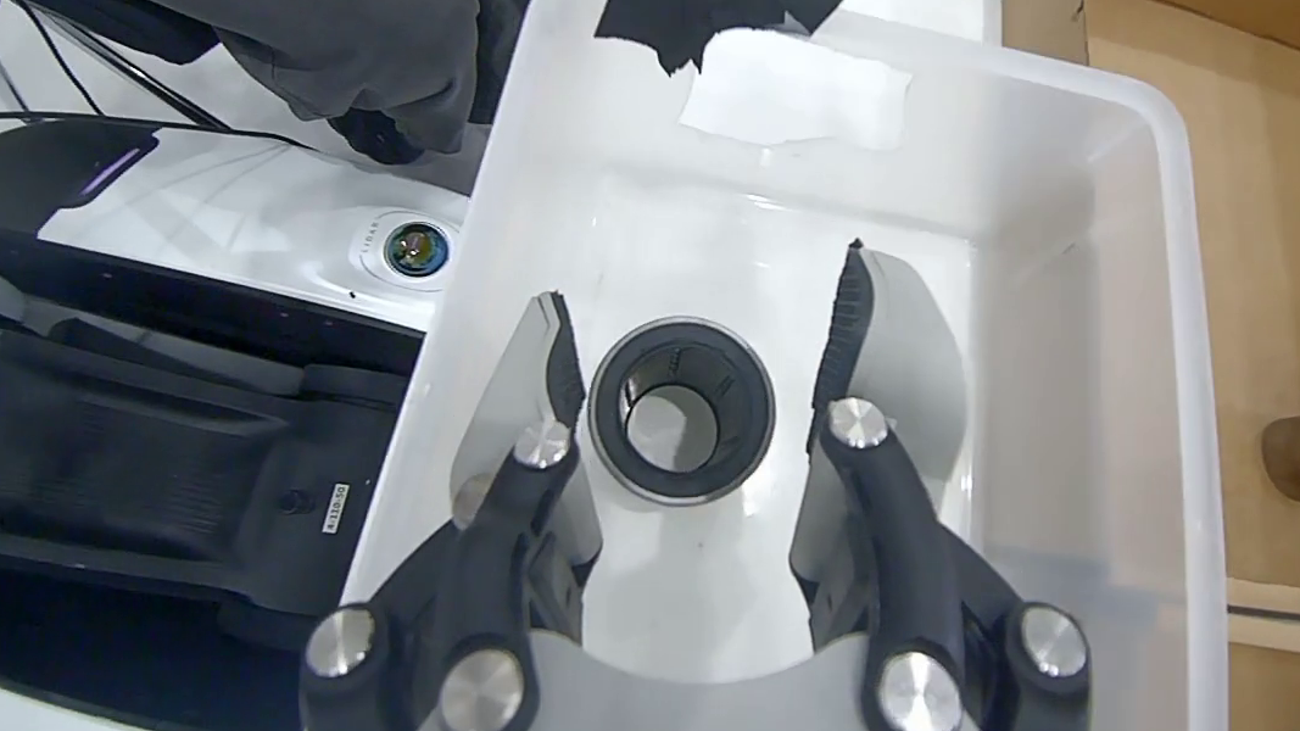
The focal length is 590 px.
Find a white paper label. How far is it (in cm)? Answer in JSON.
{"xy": [802, 95], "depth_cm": 19.8}
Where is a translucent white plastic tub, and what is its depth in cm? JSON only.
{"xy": [1064, 90], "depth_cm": 17.5}
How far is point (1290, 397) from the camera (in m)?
0.257
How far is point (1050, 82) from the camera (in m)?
0.174
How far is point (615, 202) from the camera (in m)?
0.252
